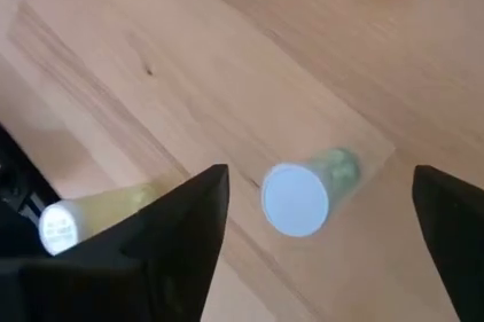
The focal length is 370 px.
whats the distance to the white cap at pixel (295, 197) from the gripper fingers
Roughly 1.2 in
